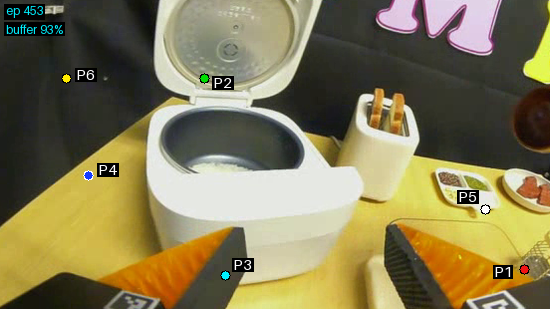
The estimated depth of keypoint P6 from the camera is 779 mm.
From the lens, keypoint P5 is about 606 mm away.
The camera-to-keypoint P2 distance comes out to 487 mm.
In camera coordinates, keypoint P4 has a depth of 496 mm.
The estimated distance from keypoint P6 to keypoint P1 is 1240 mm.
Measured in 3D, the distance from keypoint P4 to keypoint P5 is 808 mm.
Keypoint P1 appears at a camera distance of 434 mm.
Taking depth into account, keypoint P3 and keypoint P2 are 415 mm apart.
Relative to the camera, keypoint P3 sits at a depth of 132 mm.
